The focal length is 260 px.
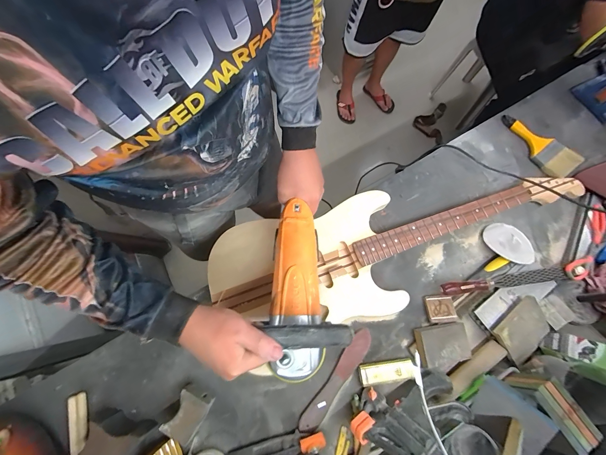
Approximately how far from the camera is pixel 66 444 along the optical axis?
1.551 feet

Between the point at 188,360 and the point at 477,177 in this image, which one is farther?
the point at 477,177

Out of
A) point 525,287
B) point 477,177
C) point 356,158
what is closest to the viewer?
point 525,287

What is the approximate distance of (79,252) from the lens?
31.3cm

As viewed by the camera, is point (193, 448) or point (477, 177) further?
point (477, 177)

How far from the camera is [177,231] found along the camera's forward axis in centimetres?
58.2

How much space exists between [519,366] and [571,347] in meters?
0.097

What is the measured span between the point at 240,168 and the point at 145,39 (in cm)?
21.6

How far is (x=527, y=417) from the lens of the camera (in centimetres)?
41.1

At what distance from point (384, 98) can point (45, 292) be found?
1858 mm

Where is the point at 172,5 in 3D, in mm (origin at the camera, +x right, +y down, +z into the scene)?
(-98, -166, 195)

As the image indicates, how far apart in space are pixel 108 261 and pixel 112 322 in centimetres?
7.7

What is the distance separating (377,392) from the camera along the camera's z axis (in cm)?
50.8

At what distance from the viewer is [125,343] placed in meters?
0.538

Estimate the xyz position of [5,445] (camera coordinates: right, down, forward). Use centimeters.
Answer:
(-48.5, 35.4, 42.5)

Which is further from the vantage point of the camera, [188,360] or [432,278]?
[432,278]

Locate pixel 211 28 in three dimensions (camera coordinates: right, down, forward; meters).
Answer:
(-0.079, -0.172, 0.226)

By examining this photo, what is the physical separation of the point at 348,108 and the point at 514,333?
146.8 centimetres

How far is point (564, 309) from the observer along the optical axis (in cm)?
56.9

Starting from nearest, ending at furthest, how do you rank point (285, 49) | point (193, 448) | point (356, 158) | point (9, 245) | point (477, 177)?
point (9, 245)
point (285, 49)
point (193, 448)
point (477, 177)
point (356, 158)

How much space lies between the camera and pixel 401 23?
1.198 metres

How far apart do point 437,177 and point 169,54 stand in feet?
2.196

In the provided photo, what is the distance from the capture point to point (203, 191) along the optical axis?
15.49 inches
